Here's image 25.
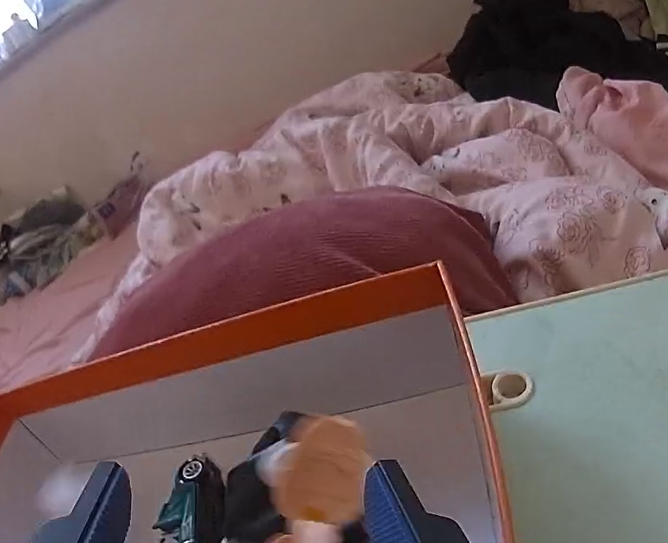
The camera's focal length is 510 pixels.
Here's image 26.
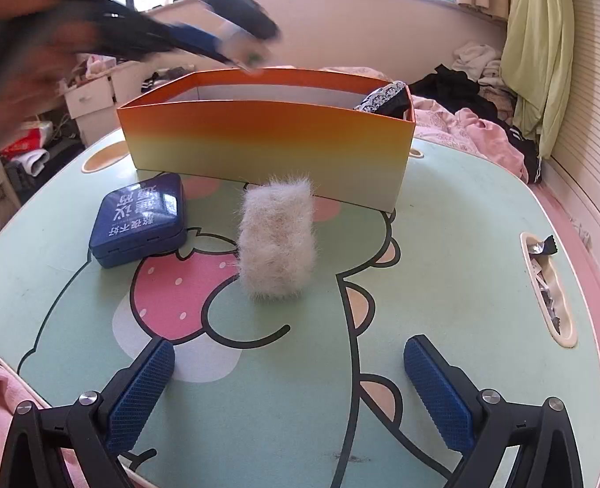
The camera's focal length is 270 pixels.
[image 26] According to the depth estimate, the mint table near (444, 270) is 15.8 centimetres from the camera.
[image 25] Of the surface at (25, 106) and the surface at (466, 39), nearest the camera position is the surface at (466, 39).
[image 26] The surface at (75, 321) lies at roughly 12.7 centimetres from the camera.
